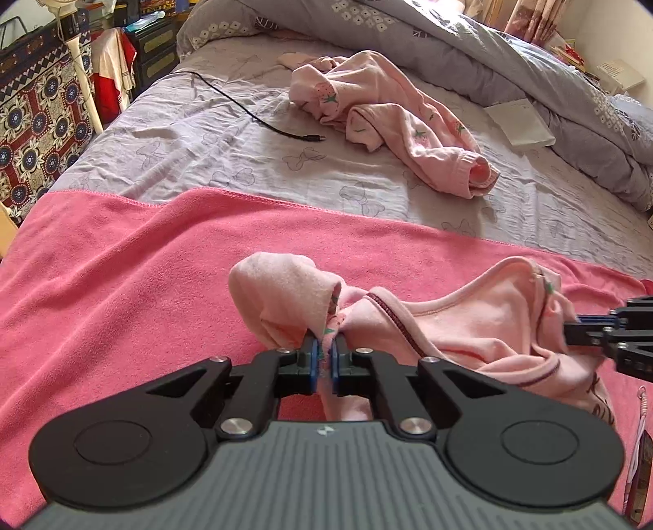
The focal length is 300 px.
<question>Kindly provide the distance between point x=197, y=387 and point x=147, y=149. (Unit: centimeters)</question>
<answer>36.8 centimeters.</answer>
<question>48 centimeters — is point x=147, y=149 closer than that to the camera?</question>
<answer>Yes.</answer>
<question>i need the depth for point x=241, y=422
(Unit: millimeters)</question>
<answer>59 millimeters.</answer>
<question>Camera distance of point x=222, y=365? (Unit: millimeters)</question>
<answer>86 millimeters.</answer>
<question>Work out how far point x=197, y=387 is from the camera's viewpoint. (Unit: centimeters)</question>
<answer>7.3 centimeters.</answer>
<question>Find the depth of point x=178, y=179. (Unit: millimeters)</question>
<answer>310 millimeters.</answer>
